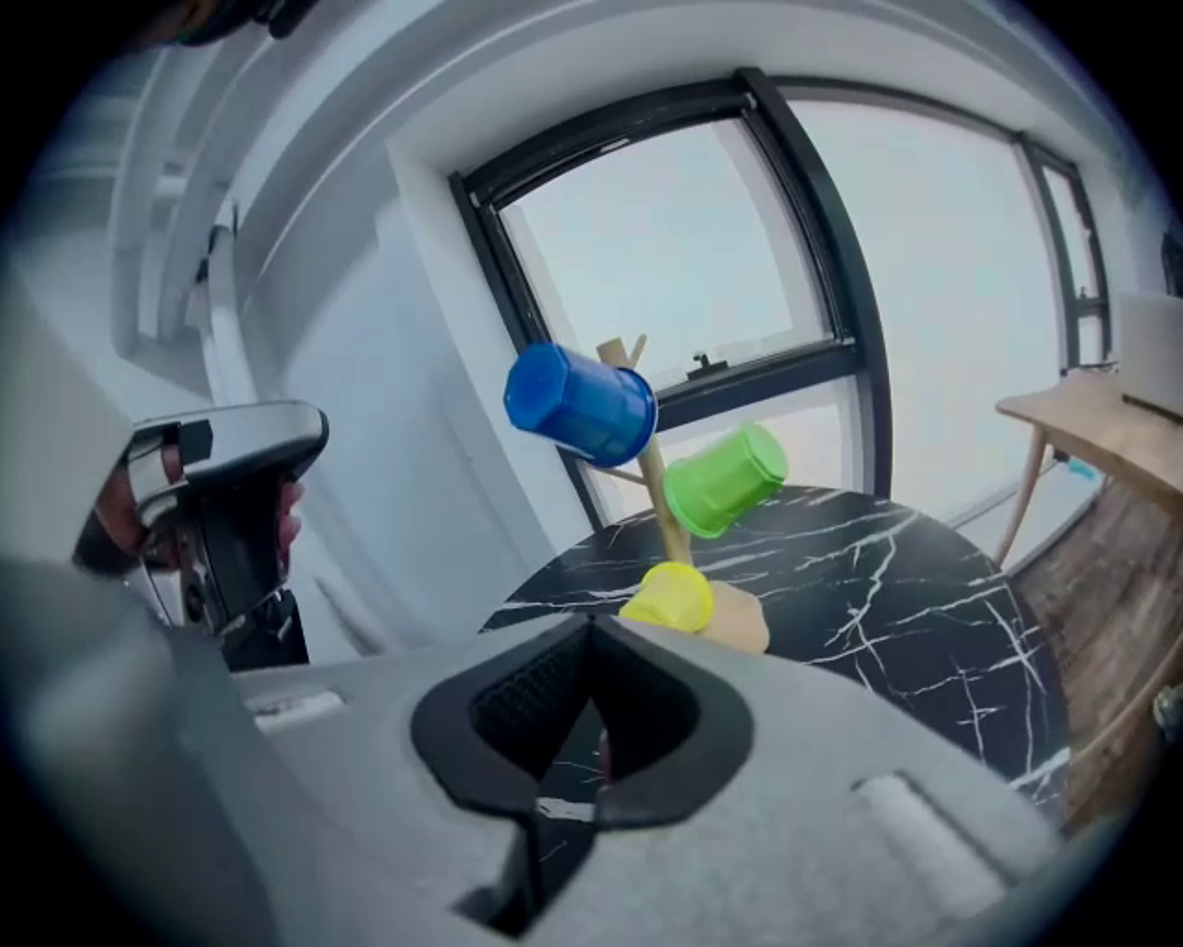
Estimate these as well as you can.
### Distance from the yellow cup at [670, 600] to the green cup at [723, 479]?
A) 19.1 centimetres
B) 9.8 centimetres
B

### How much jaw opening does the blue cup at [583, 404] require?
A) 8.9 centimetres
B) 5.1 centimetres
C) 15.5 centimetres
B

### The yellow cup at [670, 600] or the blue cup at [583, 404], which one's closer?
A) the yellow cup
B) the blue cup
B

